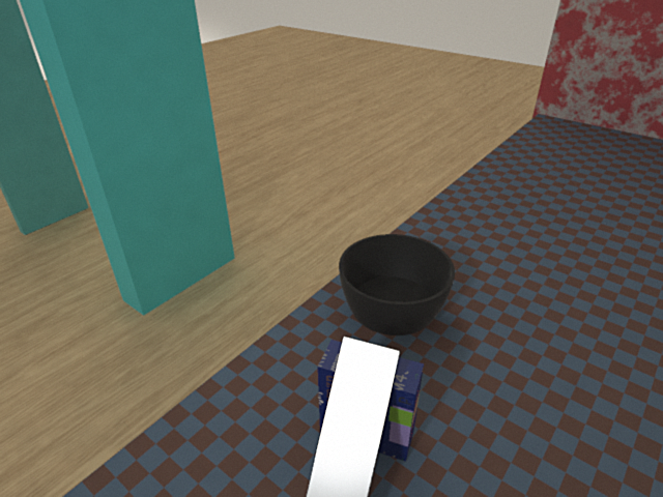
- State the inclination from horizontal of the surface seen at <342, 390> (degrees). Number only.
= 46
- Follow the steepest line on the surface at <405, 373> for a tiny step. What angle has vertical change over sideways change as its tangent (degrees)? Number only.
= 0
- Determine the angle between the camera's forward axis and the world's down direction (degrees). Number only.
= 55
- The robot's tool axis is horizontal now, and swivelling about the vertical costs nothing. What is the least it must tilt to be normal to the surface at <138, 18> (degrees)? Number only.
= 0
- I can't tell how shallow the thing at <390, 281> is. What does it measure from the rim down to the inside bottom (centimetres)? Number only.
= 5.6
